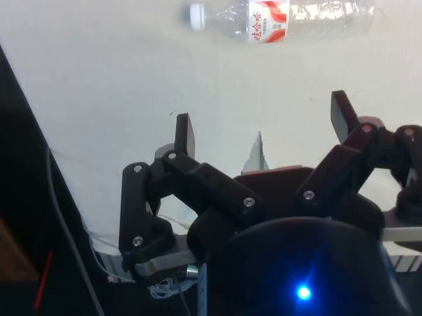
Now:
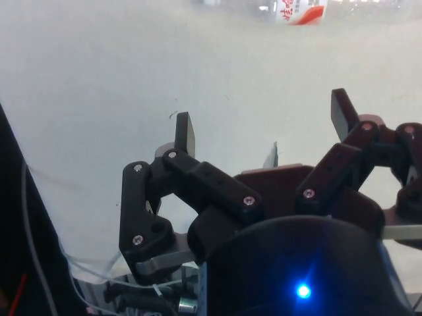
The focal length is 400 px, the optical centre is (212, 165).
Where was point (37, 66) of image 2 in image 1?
[61, 79]
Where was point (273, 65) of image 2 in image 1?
[253, 70]
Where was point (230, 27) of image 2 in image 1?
[215, 42]
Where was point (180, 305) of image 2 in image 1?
[188, 270]
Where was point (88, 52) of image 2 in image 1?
[101, 66]
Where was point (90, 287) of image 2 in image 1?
[110, 258]
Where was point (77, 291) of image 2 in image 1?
[98, 262]
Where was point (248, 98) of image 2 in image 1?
[234, 97]
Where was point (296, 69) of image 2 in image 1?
[272, 72]
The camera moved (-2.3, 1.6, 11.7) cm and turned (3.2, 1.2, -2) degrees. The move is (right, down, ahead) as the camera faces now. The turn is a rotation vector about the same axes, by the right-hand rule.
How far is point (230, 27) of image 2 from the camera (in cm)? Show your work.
In image 1: (215, 42)
Lens distortion: small
Without the rotation = (215, 42) rotated by (-3.2, -1.2, 2) degrees = (210, 66)
Shift in y = 66 - 27 = 39 px
Pixels from centre = 66 - 165 = -99 px
Depth = (focal length * move down - pixels from centre * move ahead) / shift = (400 * 1.6 - (-99) * 11.7) / 39 = (640 - (-1158.3)) / 39 = 1798.3 / 39 = 46.1 cm
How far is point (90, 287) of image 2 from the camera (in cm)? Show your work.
In image 1: (110, 258)
Lens distortion: small
Without the rotation = (110, 258) rotated by (-3.2, -1.2, 2) degrees = (96, 279)
Shift in y = 279 - 287 = -8 px, too small to triangulate
Depth by eye ~ 84.9 cm
